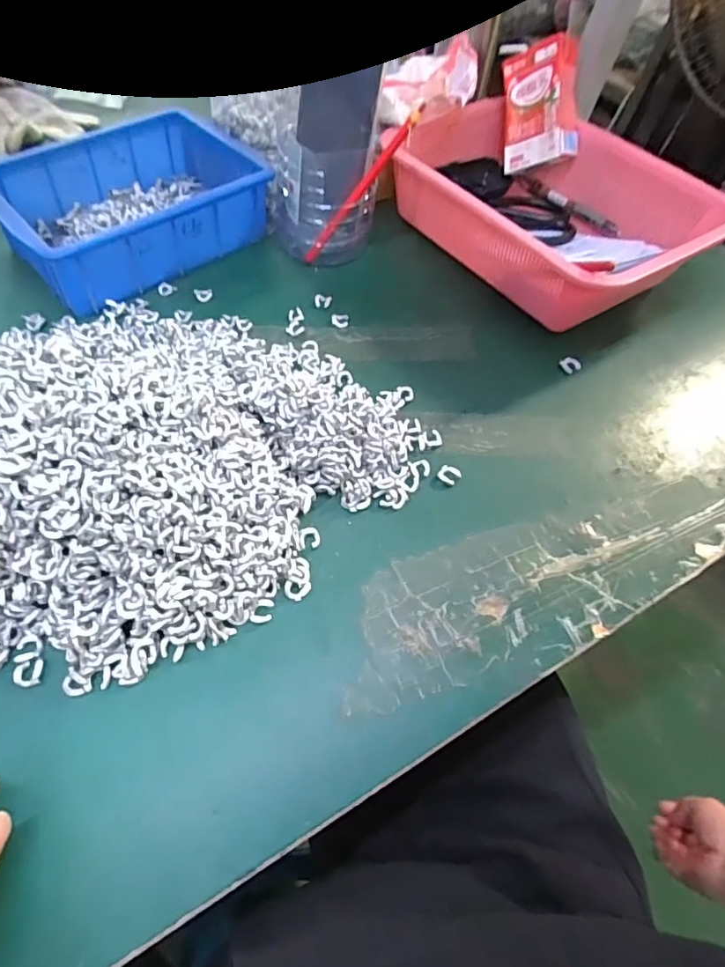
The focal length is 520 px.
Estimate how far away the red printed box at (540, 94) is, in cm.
54.7
